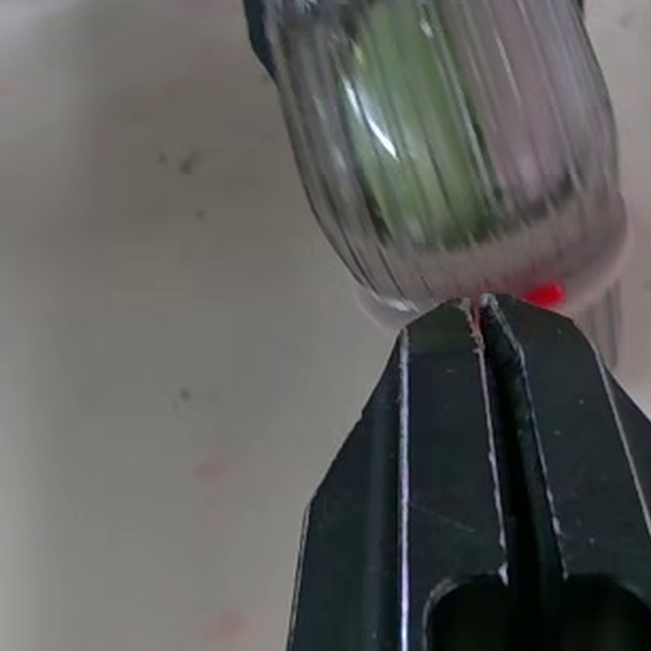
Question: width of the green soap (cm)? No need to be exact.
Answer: 2 cm.

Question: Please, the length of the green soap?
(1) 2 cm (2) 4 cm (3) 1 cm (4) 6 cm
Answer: 2

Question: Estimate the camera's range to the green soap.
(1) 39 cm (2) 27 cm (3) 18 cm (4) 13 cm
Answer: 4

